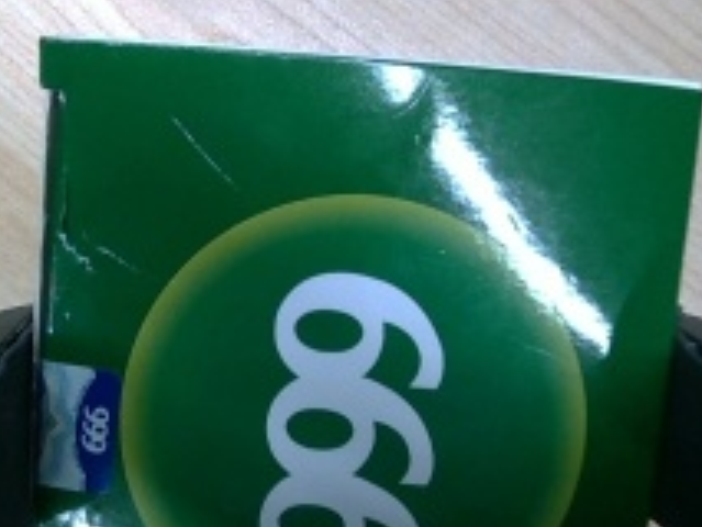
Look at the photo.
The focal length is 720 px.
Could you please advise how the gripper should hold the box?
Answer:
Gently by its sides, without crushing it.
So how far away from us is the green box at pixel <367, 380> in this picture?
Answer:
That's 8.3 cm.
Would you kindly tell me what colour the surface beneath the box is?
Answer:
The surface beneath the box is a light beige, wood-like colour.
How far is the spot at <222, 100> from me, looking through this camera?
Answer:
The spot at <222, 100> sits about 7.9 cm away.
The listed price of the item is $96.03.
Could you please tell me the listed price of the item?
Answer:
It is $96.03.
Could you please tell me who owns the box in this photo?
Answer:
I'm sorry, but I can't tell who owns the box from the photo.
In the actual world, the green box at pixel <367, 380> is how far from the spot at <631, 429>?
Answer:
That's roughly 3.2 cm.
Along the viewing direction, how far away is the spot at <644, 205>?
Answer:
About 8.5 cm.
